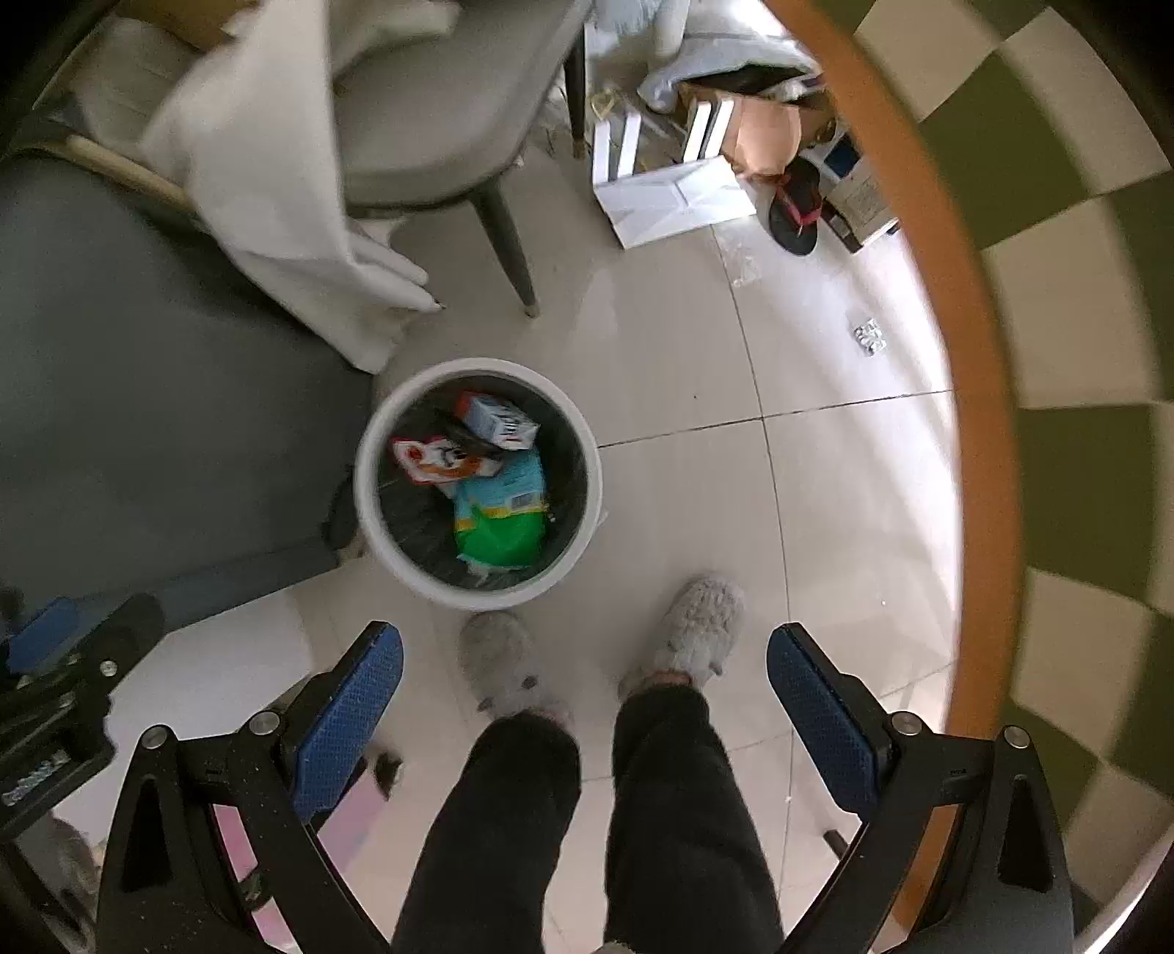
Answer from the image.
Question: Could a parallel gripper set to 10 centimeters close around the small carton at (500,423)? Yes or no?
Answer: Yes.

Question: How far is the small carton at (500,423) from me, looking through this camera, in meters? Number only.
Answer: 0.448

